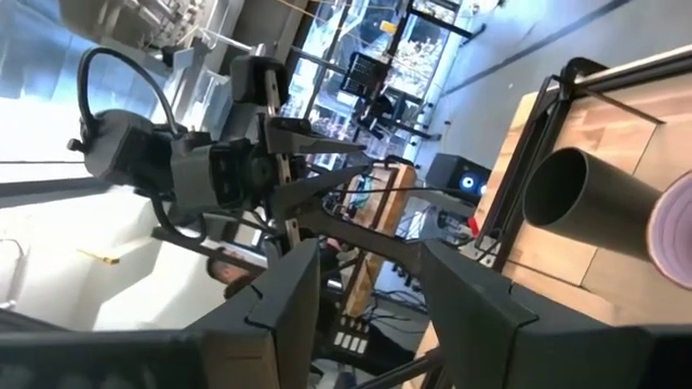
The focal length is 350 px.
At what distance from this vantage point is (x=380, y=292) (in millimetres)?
1754

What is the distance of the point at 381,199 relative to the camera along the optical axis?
69.47 inches

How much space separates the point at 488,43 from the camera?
394.9 centimetres

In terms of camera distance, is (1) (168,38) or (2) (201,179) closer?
(2) (201,179)

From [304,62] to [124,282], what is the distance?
11.400 feet

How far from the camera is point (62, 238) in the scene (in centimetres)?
305.2

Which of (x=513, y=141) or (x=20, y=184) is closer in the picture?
(x=513, y=141)

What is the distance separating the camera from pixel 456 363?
8.3 cm

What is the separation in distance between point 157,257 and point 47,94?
2.98 meters

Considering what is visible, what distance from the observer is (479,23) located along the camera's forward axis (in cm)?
447.1

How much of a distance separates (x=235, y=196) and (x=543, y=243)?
0.50 m

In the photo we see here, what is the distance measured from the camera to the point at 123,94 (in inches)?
100.62

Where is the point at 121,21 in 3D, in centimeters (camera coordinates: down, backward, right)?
(-127.8, -259.7, -165.5)

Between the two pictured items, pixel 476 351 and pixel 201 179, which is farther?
pixel 201 179

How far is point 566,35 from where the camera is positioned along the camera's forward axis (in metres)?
2.49

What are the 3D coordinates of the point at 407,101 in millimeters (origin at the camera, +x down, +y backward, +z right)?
(-1267, -4856, 857)

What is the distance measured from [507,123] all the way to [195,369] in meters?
3.13

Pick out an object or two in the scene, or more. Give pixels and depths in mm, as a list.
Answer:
- tumbler [589, 200]: 281 mm
